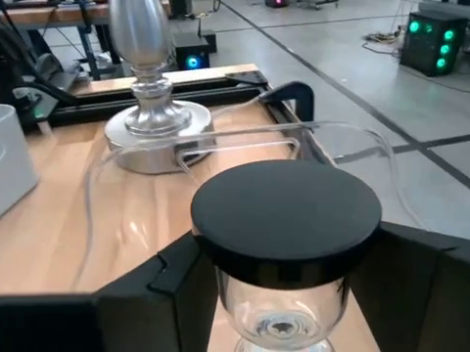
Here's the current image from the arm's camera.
**Does the black top cap have a width larger than 4 in? True or false?**
false

